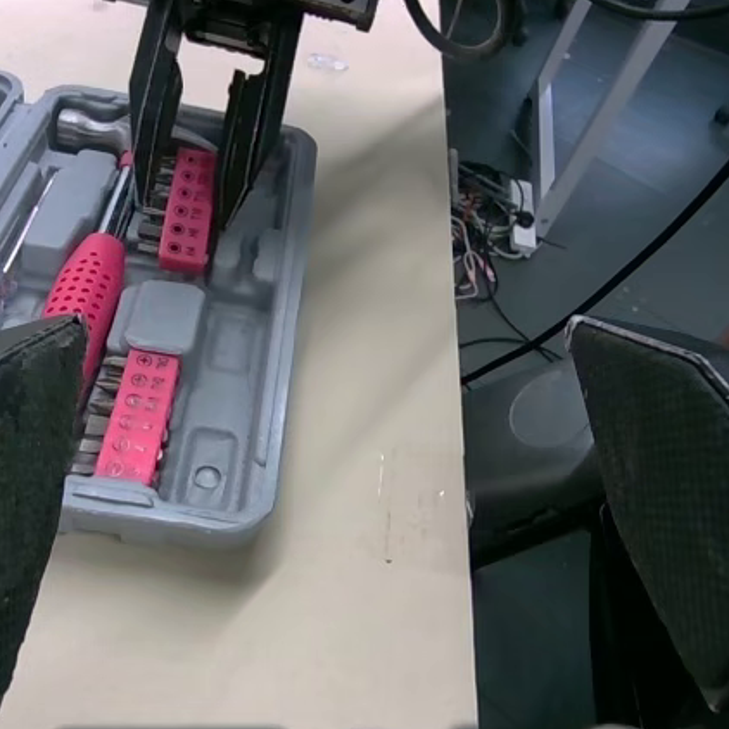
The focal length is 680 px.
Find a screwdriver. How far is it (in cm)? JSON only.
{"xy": [88, 287], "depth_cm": 21.8}
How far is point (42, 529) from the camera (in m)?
0.080
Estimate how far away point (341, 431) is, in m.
0.224
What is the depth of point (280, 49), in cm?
23.3
